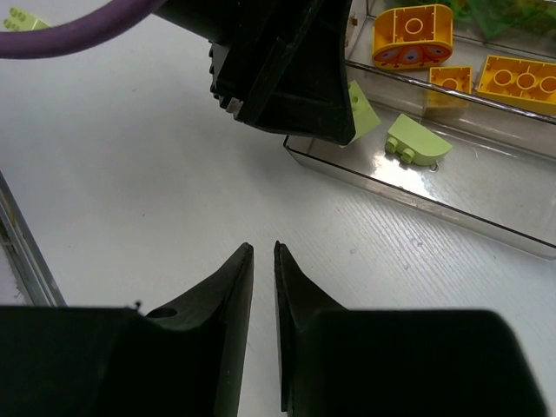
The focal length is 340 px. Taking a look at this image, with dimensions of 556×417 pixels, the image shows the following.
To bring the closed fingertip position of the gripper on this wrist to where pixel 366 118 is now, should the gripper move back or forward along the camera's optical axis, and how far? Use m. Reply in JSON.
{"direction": "forward", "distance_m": 0.078}

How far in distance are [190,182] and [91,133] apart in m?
0.147

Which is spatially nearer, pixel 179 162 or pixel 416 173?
pixel 416 173

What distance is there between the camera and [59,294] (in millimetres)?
380

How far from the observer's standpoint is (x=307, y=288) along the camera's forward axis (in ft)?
0.314

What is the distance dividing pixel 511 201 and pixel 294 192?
181 mm

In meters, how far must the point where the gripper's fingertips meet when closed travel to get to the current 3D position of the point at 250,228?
0.181

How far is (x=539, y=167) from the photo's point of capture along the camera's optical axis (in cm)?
27.2

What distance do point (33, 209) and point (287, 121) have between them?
1.195 feet

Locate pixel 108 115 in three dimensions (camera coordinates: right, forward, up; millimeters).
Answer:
(-196, 390, 114)

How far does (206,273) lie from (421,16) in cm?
29.3

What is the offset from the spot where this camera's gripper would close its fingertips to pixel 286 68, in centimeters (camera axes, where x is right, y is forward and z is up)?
(1.0, 1.4, 8.6)

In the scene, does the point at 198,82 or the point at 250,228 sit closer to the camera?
the point at 250,228

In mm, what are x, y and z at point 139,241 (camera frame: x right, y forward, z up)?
(-147, 360, -29)

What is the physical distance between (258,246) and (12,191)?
1.074 ft

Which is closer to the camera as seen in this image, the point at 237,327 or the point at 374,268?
the point at 237,327

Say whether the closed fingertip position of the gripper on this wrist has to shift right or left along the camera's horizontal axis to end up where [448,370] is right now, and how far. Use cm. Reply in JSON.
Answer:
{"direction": "right", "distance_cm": 2.2}

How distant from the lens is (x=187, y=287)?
1.115ft

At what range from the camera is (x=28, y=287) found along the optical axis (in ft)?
1.286

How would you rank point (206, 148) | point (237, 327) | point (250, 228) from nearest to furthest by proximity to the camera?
1. point (237, 327)
2. point (250, 228)
3. point (206, 148)

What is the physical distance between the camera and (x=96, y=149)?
0.389 metres

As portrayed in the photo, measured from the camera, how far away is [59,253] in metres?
0.386

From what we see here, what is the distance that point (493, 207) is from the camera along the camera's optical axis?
0.278 metres

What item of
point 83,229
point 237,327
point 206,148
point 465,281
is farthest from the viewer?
point 83,229

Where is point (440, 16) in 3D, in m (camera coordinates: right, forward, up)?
(0.130, 0.269, 0.158)

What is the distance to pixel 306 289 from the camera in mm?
95

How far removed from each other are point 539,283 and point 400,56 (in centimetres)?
21.4
